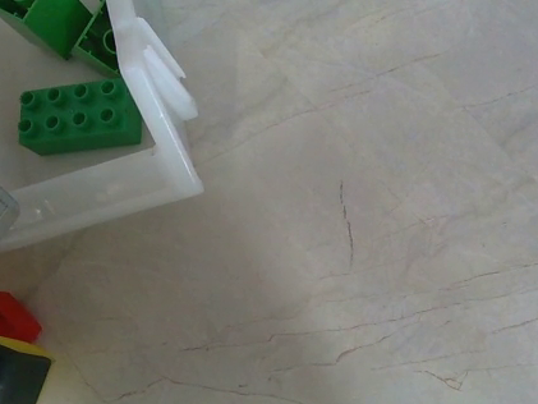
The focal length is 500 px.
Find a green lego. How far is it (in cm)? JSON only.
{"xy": [83, 115], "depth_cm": 27.0}
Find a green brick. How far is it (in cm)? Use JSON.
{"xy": [95, 47], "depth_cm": 27.8}
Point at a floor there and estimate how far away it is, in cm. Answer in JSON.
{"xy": [445, 239], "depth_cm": 24.5}
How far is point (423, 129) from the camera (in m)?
0.257
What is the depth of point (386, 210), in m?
0.253
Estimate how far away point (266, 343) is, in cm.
25.2
